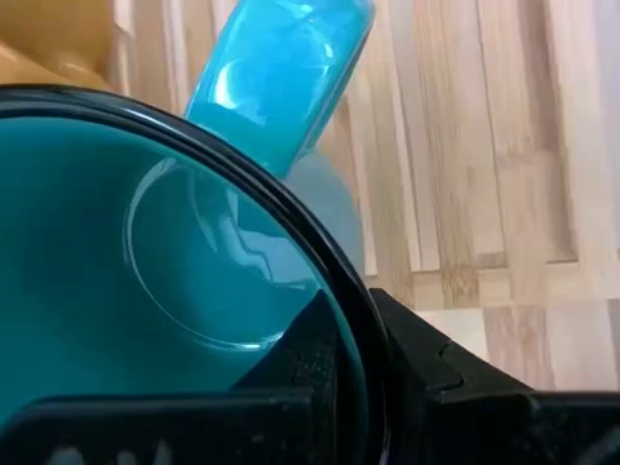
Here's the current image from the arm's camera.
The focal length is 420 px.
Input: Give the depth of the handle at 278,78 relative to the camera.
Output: 11.4cm
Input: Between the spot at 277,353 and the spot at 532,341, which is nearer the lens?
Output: the spot at 277,353
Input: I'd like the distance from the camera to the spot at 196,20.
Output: 21.2cm
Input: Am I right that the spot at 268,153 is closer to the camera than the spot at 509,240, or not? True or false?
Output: true
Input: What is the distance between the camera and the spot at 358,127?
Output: 18.9cm
